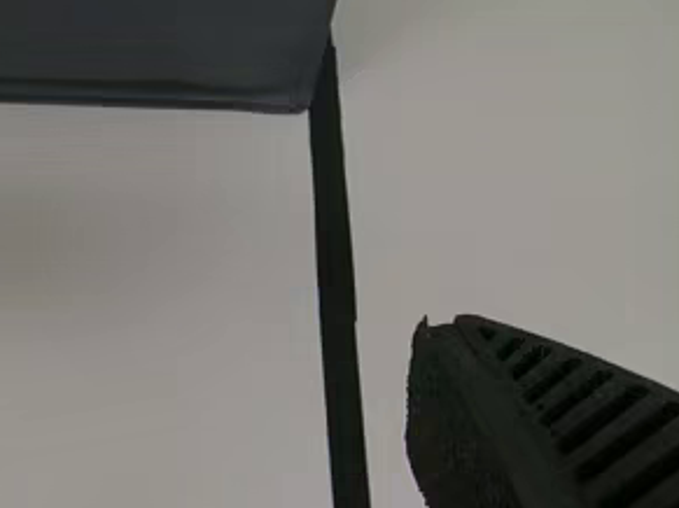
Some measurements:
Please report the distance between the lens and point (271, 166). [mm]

509 mm.

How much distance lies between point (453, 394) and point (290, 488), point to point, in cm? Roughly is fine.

30 cm.

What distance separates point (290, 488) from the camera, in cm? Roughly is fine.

43 cm.

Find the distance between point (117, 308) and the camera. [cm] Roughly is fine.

45 cm.

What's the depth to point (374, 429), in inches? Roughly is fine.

18 in.

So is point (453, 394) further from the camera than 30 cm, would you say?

No.

